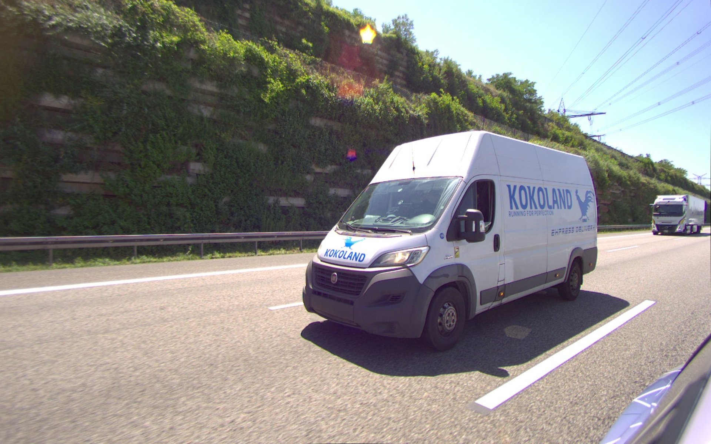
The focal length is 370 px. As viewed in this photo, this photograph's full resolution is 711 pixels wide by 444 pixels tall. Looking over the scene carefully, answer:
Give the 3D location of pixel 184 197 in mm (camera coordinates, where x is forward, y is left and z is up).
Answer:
(14666, 6628, 762)

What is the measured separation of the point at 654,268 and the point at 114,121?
18.5 meters

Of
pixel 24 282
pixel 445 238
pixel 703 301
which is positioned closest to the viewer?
pixel 445 238

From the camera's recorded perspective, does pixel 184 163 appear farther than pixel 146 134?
Yes

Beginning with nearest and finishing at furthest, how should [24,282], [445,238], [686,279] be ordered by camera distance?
[445,238] → [24,282] → [686,279]

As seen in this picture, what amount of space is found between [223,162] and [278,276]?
29.2 ft

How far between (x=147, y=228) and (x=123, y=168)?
2363mm

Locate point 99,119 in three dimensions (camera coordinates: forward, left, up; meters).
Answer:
(13.06, 8.93, 3.37)

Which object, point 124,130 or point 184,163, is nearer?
point 124,130

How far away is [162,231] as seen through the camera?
1367cm

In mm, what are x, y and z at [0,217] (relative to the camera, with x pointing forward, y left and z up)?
(11126, 10603, -4)

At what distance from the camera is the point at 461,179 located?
16.3 feet

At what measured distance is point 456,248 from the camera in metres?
4.29

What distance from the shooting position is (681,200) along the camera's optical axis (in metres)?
35.8

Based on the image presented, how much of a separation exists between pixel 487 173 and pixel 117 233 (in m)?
12.5

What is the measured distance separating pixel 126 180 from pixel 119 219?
1.58m

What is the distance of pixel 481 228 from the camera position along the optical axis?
4.42 meters

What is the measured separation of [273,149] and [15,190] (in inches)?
376

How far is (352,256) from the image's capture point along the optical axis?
506 cm

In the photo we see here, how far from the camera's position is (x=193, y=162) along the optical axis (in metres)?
15.4

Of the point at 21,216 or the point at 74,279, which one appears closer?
the point at 74,279

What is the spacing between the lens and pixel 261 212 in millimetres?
16711

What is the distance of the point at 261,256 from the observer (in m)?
12.5
